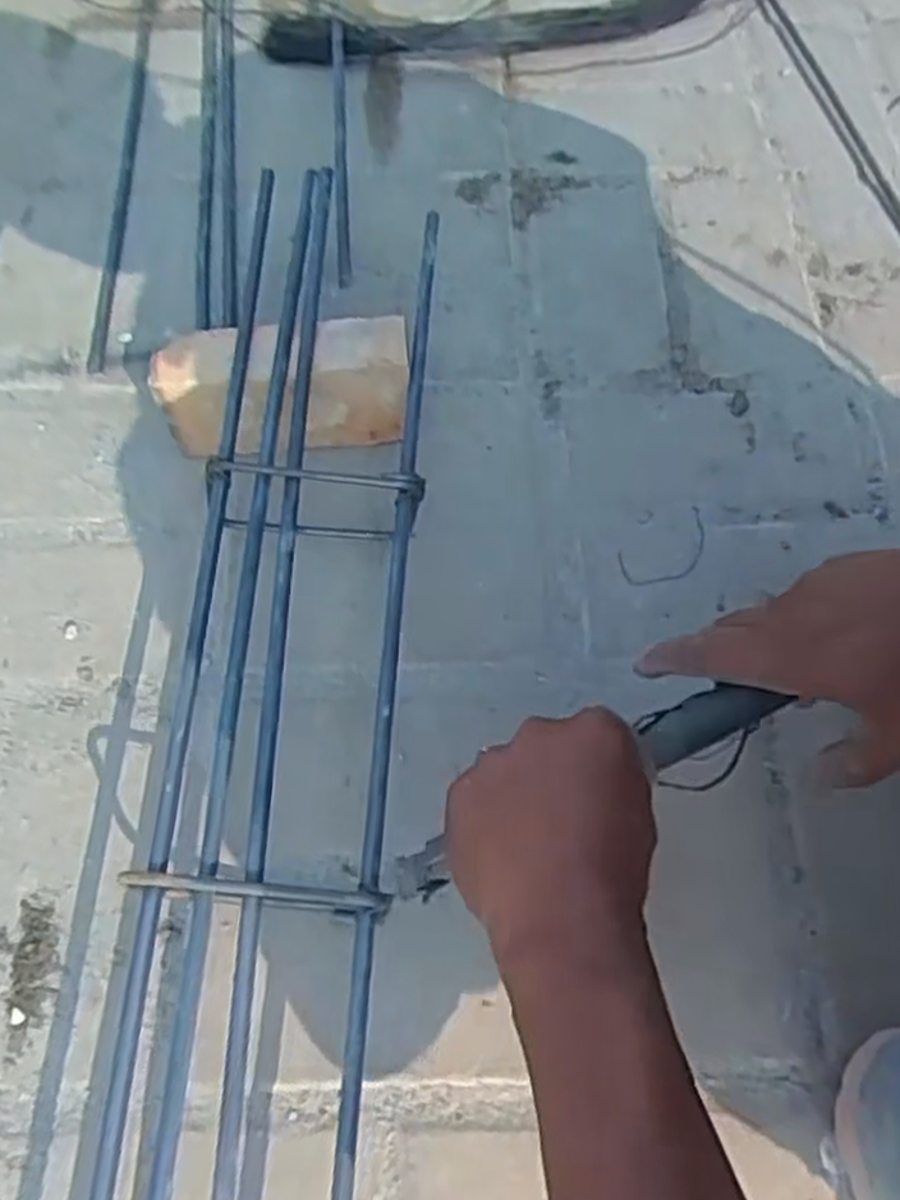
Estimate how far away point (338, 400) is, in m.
0.565
